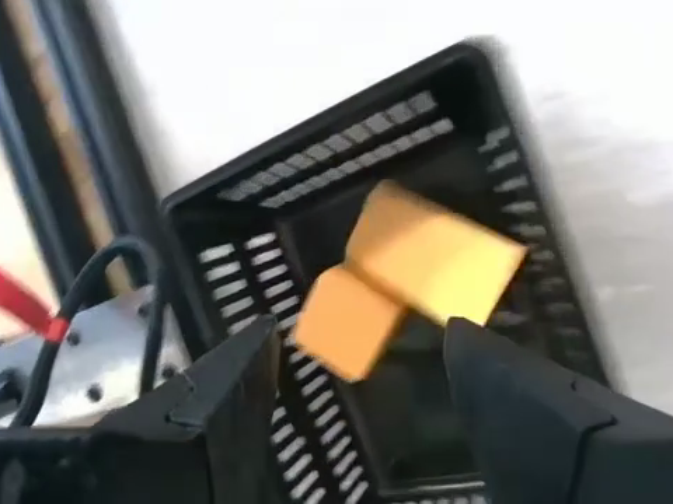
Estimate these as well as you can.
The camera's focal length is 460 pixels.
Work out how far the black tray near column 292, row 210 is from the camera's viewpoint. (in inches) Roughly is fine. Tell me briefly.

It's about 7 in away.

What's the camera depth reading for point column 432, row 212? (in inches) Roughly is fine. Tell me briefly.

Looks like 5 in.

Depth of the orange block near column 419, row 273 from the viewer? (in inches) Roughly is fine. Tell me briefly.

5 in.

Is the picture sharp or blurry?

The picture is blurry, with soft edges on most things.

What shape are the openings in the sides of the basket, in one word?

Rectangular

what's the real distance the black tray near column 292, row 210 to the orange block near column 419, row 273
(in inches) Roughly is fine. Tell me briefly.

Close to 3 in.

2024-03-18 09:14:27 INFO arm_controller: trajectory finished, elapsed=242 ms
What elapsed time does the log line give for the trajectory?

The log line gives an elapsed time of 242 ms.

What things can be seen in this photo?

There are two orange-yellow pieces in a black slotted basket, dark gripper fingers, a dark cable, something red and a metal plate with holes.

